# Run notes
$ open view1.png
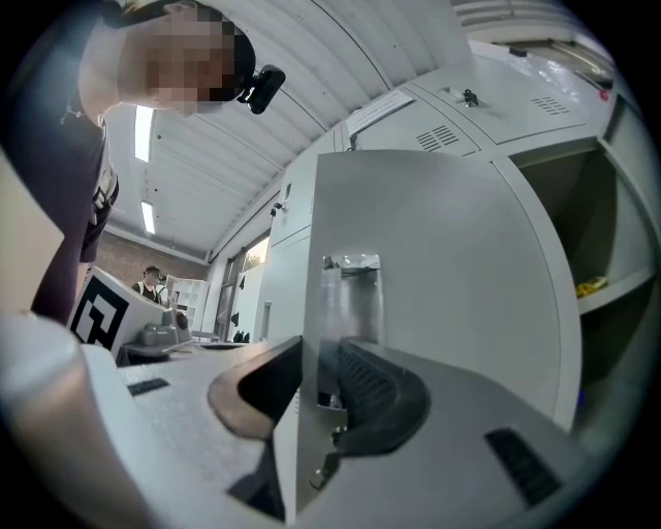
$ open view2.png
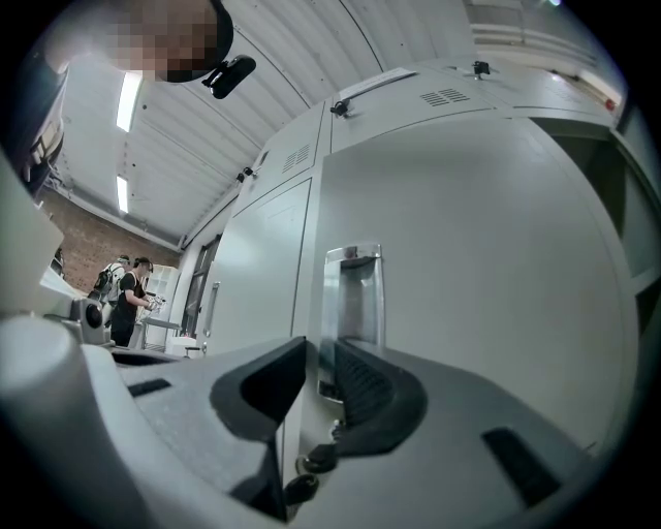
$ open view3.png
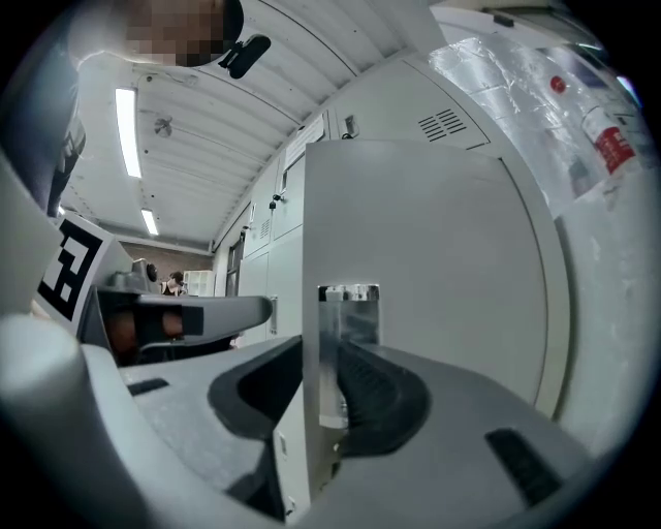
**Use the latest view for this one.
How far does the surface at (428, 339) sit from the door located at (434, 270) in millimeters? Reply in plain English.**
The segment joining the door located at (434, 270) and the surface at (428, 339) has a length of 53 millimetres.

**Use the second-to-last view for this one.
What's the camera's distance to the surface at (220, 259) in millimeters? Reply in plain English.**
The distance from the camera to the surface at (220, 259) is 308 millimetres.

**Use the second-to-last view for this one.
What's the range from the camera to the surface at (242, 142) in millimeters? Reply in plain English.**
The surface at (242, 142) has a depth from the camera of 1344 millimetres.

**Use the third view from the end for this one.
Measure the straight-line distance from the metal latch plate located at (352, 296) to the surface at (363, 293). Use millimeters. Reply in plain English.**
The segment joining the metal latch plate located at (352, 296) and the surface at (363, 293) has a length of 8 millimetres.

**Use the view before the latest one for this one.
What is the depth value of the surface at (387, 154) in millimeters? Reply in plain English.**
As far as I can tell, the surface at (387, 154) is 151 millimetres from the camera.

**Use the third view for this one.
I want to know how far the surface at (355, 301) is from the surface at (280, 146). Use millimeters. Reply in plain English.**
The segment joining the surface at (355, 301) and the surface at (280, 146) has a length of 2013 millimetres.

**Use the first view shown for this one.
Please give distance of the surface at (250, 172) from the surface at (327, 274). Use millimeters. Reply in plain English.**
The Euclidean distance from the surface at (250, 172) to the surface at (327, 274) measures 2184 millimetres.

